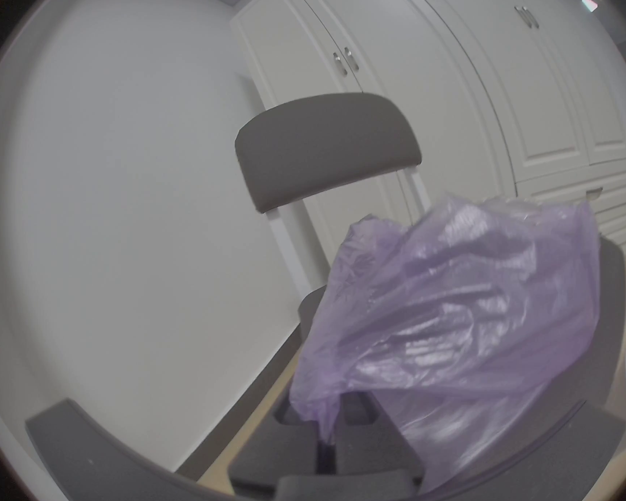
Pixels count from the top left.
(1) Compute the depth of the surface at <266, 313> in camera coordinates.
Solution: about 0.770 m
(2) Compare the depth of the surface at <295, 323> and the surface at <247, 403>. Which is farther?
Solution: the surface at <295, 323>
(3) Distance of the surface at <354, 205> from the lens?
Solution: about 0.708 m
